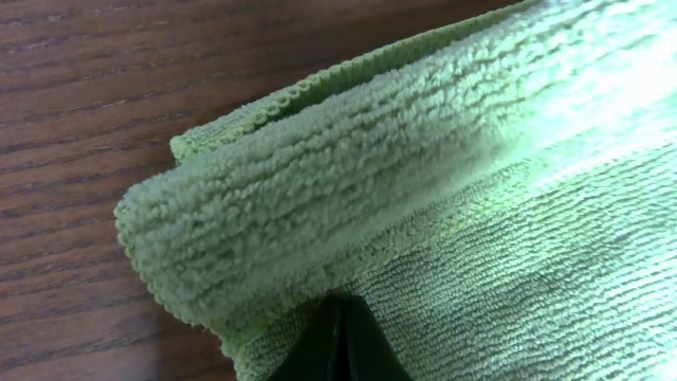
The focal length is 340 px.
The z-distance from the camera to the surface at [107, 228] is 89mm.
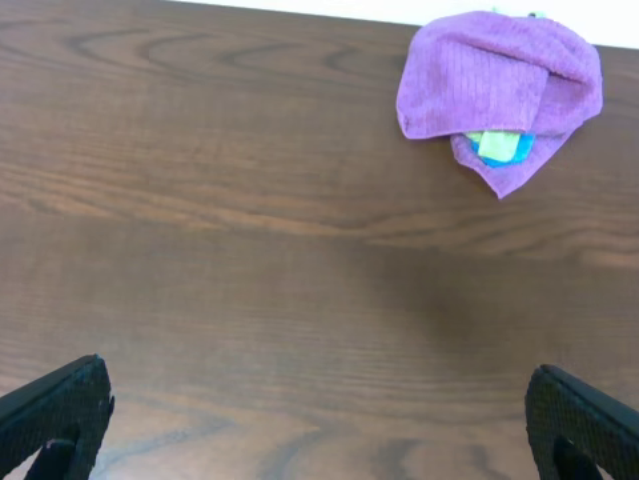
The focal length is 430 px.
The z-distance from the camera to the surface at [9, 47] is 535mm.
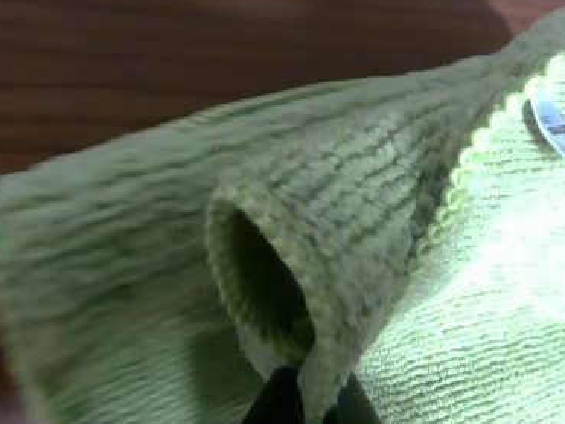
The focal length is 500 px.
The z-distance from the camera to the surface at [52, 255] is 99mm.
